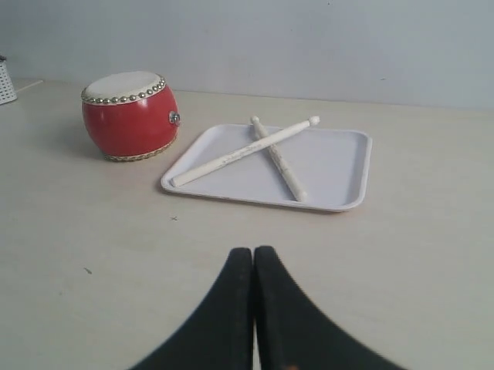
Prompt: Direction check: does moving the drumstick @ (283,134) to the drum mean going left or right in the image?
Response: Left.

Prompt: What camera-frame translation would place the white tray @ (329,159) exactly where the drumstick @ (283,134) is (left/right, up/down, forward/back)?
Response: Left by 2.4 in / up by 1.5 in / forward by 0.8 in.

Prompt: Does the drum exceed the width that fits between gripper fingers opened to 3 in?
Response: Yes.

